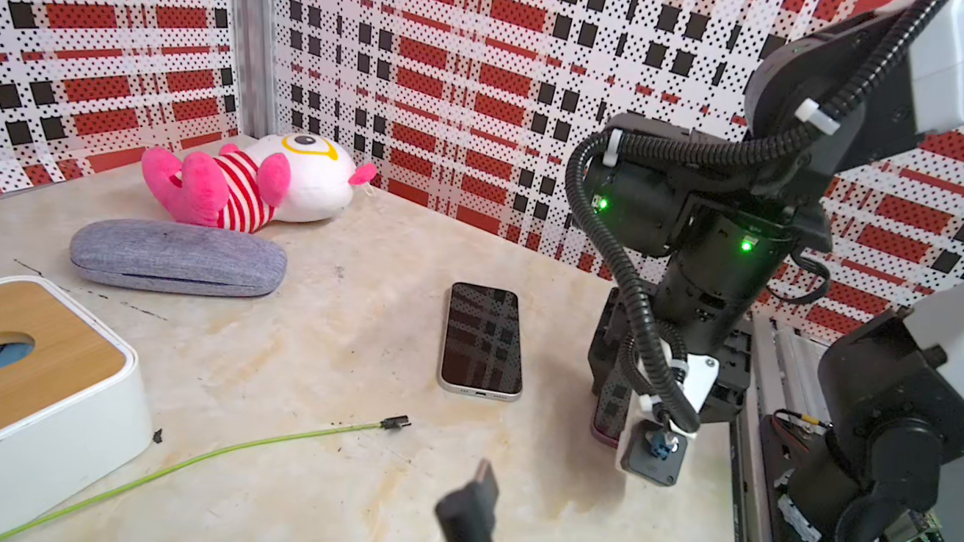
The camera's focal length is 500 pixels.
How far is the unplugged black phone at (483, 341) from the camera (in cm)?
45.5
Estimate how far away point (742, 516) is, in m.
0.38
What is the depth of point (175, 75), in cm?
62.6
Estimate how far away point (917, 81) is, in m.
0.23
